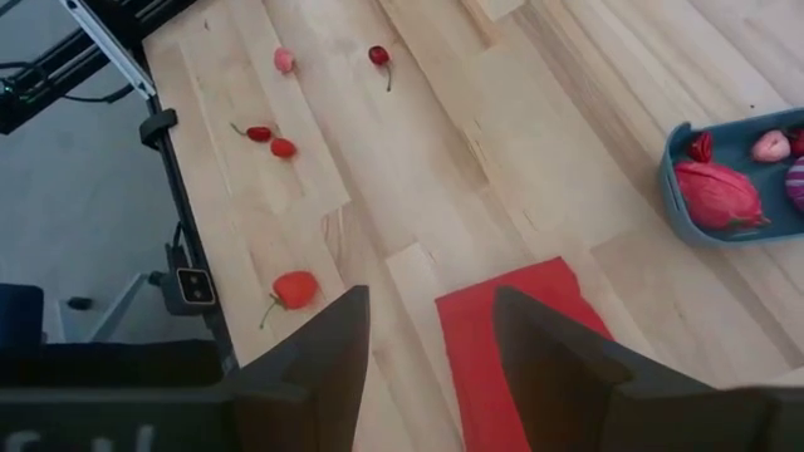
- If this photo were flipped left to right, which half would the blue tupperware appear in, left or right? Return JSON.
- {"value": "left"}
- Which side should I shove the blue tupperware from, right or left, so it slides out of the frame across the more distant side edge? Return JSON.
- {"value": "right"}
